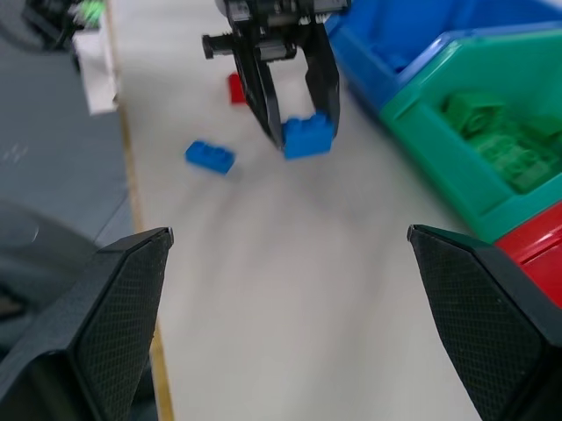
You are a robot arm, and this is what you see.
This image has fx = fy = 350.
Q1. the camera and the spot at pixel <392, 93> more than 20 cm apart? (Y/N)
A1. Y.

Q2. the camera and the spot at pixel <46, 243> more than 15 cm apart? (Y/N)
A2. Y.

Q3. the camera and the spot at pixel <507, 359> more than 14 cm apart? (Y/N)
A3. N.

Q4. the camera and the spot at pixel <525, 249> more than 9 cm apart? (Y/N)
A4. Y.

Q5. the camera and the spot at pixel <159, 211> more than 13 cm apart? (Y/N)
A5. Y.

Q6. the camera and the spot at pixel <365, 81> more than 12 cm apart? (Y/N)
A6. Y.

